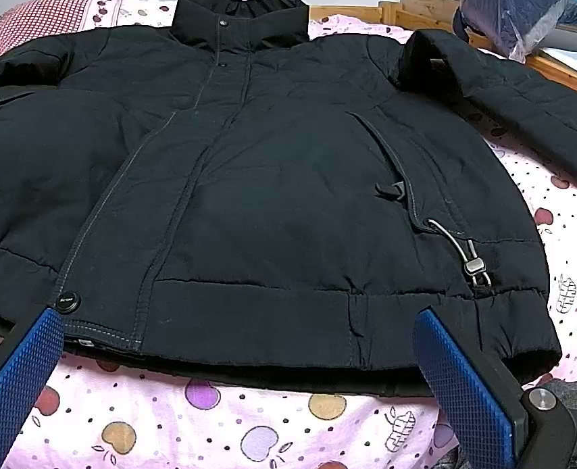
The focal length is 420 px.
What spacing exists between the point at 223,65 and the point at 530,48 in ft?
1.78

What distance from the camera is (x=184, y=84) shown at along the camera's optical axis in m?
0.47

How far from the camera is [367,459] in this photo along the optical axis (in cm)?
17.5

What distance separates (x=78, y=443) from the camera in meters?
0.16

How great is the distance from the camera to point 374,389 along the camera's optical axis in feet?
0.60

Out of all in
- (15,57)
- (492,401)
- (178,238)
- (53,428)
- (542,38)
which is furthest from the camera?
(542,38)

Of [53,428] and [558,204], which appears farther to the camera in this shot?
[558,204]

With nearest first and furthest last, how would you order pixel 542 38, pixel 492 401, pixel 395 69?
pixel 492 401
pixel 395 69
pixel 542 38

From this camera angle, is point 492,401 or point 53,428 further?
point 53,428

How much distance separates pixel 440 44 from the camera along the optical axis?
1.189 ft

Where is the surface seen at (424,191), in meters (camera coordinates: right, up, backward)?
(0.088, 0.026, -0.258)

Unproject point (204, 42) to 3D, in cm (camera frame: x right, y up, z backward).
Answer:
(-13.6, 32.2, -63.7)

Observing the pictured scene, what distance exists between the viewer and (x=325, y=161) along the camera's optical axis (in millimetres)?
266

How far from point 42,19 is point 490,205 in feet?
2.62

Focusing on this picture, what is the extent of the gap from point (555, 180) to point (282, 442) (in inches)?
11.02

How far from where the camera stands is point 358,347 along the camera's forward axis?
0.591 feet

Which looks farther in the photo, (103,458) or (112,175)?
(112,175)

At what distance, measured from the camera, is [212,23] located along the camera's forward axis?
0.63 metres

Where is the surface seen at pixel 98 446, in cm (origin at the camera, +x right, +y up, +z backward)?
(-8.5, -10.3, -16.4)

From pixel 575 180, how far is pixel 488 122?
112 millimetres

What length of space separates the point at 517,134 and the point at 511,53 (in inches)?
16.79

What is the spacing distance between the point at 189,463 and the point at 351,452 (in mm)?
74

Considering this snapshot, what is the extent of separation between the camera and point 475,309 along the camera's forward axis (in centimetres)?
19.3
